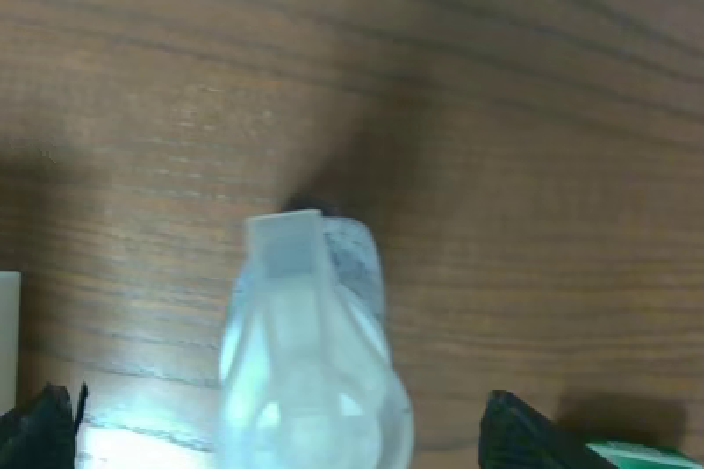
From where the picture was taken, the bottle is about nine centimetres away.
